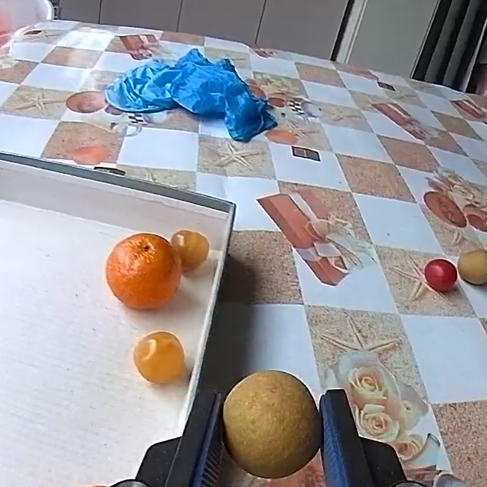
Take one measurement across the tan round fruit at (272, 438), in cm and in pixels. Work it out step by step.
True size ≈ 2.7 cm
Edges: (265, 371), (277, 478)
Apparent size = √((277 − 265)² + (478 − 371)²) = 108 px
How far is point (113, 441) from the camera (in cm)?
18.4
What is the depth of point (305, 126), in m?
0.457
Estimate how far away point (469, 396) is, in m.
0.252
